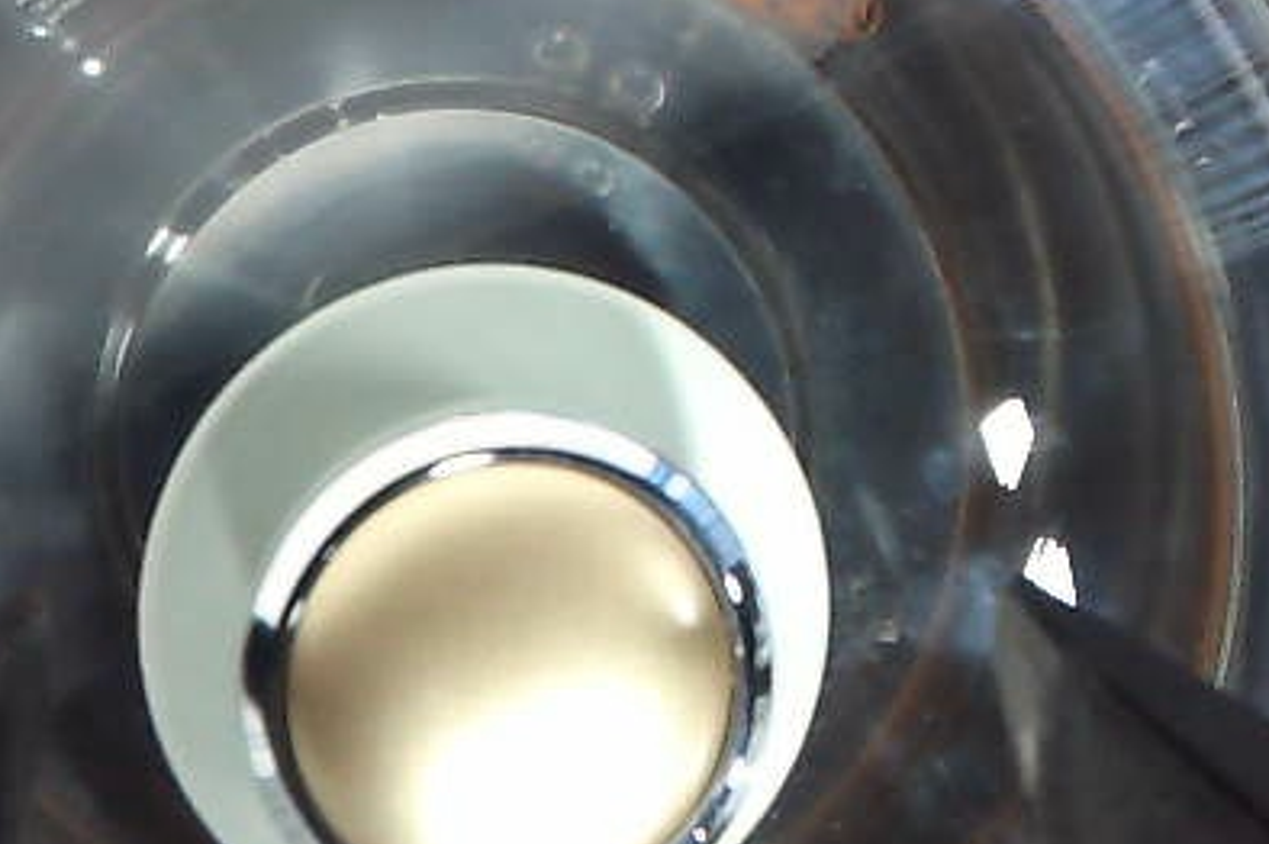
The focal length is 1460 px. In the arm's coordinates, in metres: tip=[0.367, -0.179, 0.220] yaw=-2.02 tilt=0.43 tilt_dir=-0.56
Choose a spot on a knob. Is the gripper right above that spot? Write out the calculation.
Knob: pixel (510, 681)
Where the gripper would land: (541, 628)
Error right in the image ≈ -0.003 m
Error up in the image ≈ -0.005 m
Image right, in the arm's axes = (cos(yaw), sin(yaw)) = (cos(-2.02), sin(-2.02)) = (-0.434, -0.901)
Image up, in the arm's axes = (-sin(yaw), cos(yaw)) = (0.901, -0.434)
Move = error right * image right + error up * image up = -0.003 * (-0.434, -0.901) + (-0.005) * (0.901, -0.434) = (-0.003, 0.005) m
Target = tip + move = (0.367, -0.179) + (-0.003, 0.005) = (0.364, -0.174) m
Length of the move = sqrt((-0.003)^2 + 0.005^2) = 0.006 m
Lined up (within 0.02 m)? 0.006 < 0.02, so yes
